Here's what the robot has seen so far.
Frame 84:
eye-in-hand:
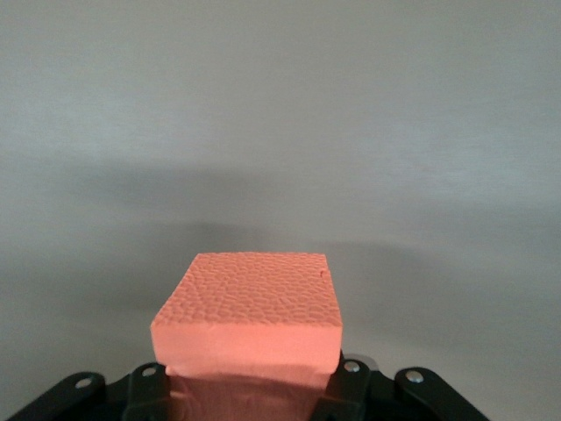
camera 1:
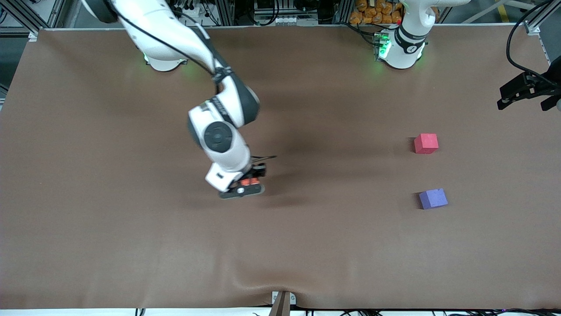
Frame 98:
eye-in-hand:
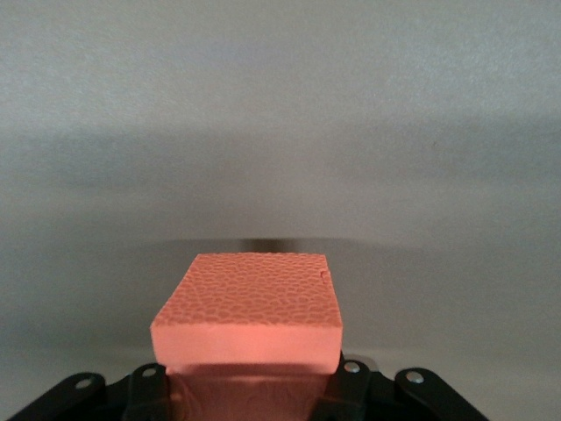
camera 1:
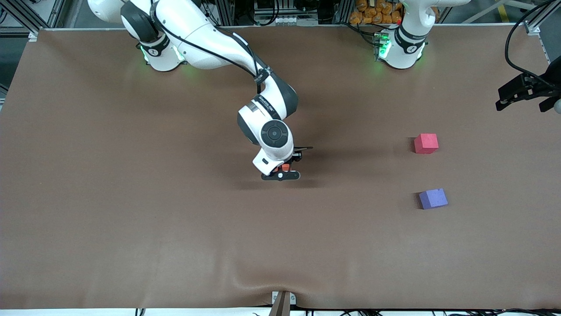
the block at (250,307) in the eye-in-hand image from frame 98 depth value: 11.6 cm.
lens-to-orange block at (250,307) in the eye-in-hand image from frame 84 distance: 11.8 cm.
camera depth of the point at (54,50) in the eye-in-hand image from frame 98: 16.9 cm.
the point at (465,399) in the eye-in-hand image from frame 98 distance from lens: 9.6 cm.
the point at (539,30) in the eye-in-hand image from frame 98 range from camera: 16.2 cm.
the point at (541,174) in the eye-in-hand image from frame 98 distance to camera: 17.9 cm.
